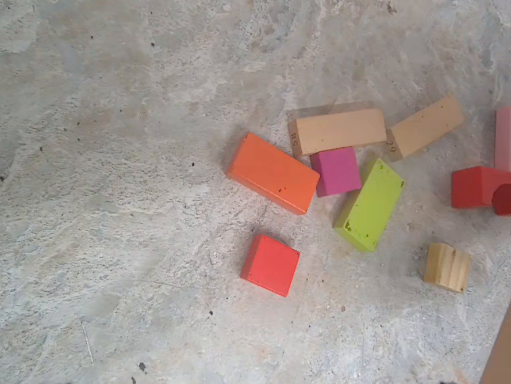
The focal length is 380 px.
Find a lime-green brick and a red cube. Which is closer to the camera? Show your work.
Lime-green brick: pixel (363, 220), depth ≈ 28.0 cm
Red cube: pixel (271, 260), depth ≈ 25.2 cm
Depths: 25.2 < 28.0
Closer: red cube
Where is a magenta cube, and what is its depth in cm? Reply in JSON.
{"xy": [337, 162], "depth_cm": 27.9}
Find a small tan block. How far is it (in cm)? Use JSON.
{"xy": [448, 263], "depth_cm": 30.2}
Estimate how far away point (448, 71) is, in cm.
34.7
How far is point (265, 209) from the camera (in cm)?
27.1
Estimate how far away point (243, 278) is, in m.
0.252
